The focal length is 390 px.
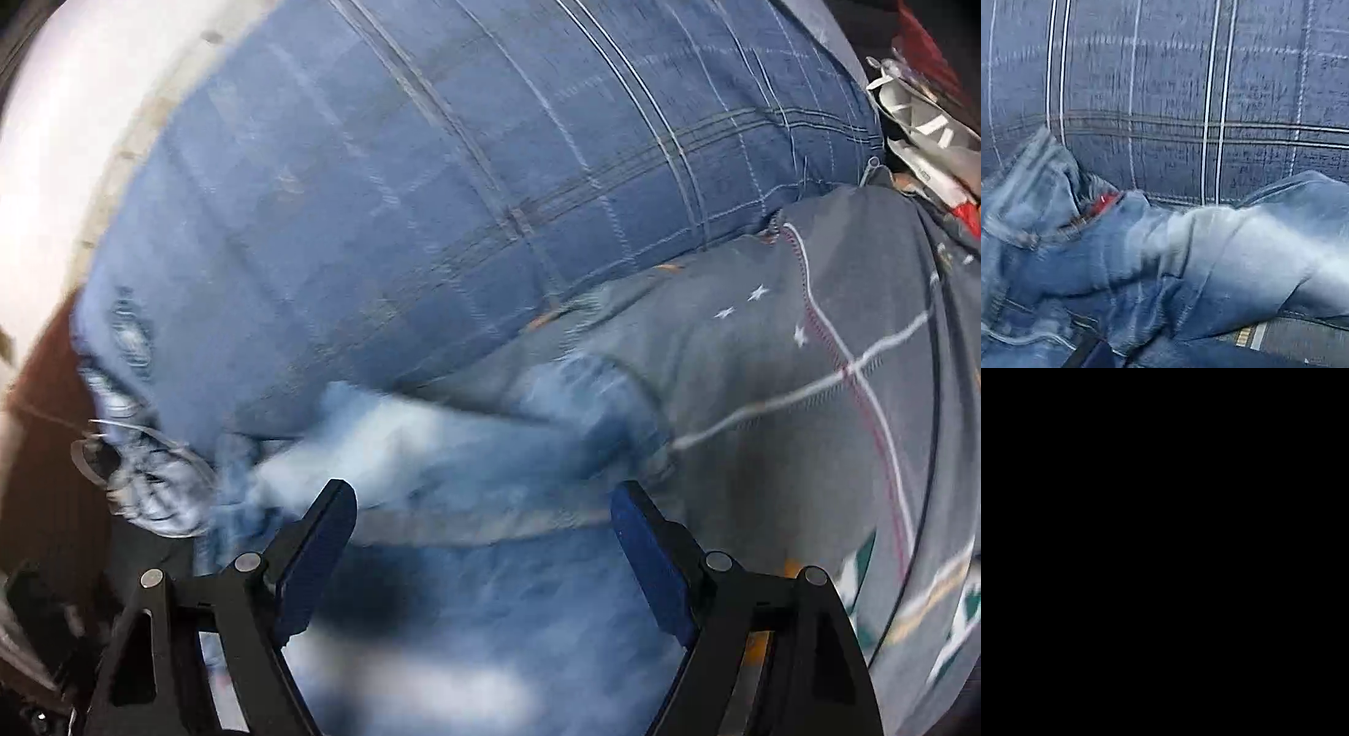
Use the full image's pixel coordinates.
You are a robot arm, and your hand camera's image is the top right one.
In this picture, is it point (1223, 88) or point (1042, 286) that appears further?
point (1223, 88)

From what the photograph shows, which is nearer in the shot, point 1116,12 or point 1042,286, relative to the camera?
point 1042,286

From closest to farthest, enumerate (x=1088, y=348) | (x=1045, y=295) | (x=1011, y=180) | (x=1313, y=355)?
1. (x=1088, y=348)
2. (x=1313, y=355)
3. (x=1045, y=295)
4. (x=1011, y=180)

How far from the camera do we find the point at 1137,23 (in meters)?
0.33

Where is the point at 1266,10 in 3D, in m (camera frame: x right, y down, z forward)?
(0.079, -0.154, 0.312)

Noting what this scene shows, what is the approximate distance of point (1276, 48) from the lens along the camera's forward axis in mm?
320

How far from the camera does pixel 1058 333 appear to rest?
24.8cm

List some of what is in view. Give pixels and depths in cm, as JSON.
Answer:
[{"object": "big blue plaid pillow", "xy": [1294, 16], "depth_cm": 30.9}]

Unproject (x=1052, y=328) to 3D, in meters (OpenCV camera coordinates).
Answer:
(-0.083, 0.095, 0.253)

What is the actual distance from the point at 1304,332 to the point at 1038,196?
24.0cm

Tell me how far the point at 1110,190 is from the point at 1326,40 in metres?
0.24

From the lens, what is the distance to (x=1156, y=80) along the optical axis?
1.135ft

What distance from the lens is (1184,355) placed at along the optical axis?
0.24m

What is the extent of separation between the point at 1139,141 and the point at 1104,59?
3.29 inches

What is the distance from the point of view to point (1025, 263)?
0.29m

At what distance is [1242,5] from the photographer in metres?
0.32

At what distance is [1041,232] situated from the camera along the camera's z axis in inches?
11.89

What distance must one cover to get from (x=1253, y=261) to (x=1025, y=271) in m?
0.17
